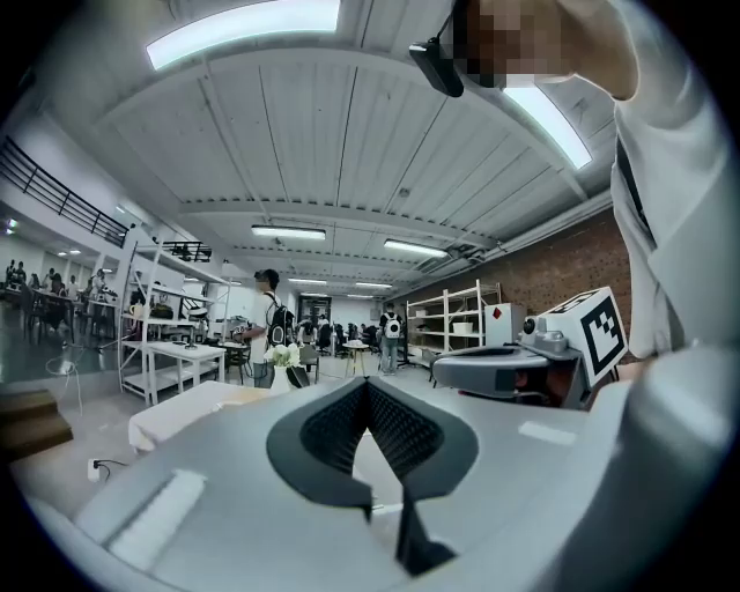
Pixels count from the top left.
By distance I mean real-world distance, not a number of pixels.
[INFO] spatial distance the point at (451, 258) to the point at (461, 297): 97 centimeters
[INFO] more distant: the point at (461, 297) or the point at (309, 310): the point at (309, 310)
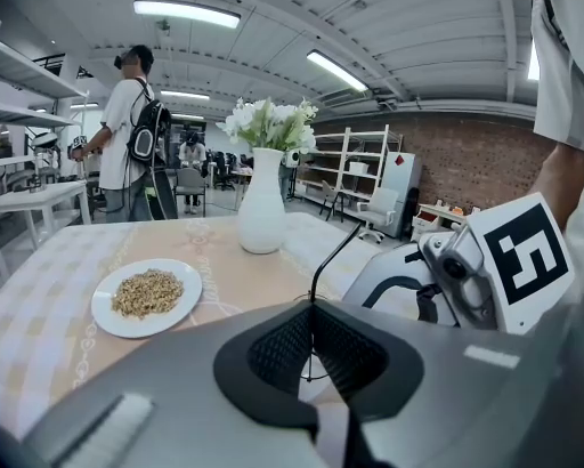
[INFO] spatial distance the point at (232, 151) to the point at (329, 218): 382 centimeters
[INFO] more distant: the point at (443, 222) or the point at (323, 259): the point at (443, 222)
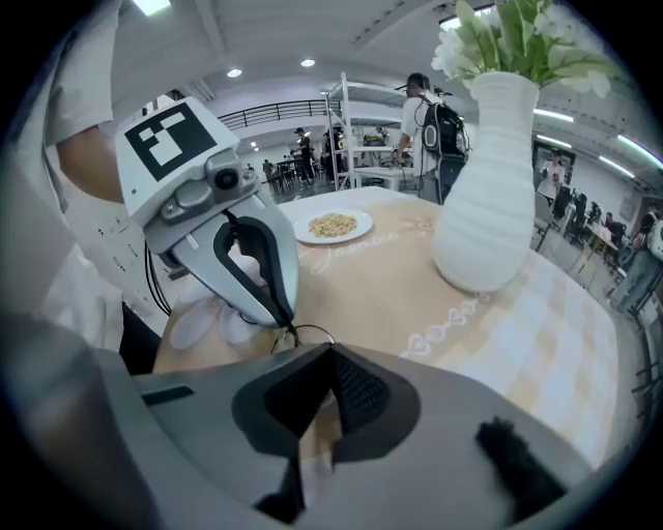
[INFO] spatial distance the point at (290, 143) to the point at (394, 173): 407 centimeters
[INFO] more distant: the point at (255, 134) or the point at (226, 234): the point at (255, 134)
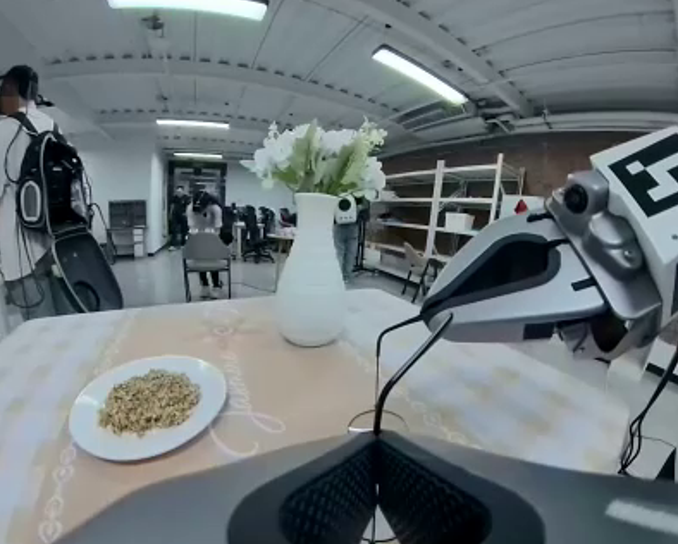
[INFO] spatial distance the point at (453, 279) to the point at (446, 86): 326 centimeters
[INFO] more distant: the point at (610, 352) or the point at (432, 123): the point at (432, 123)
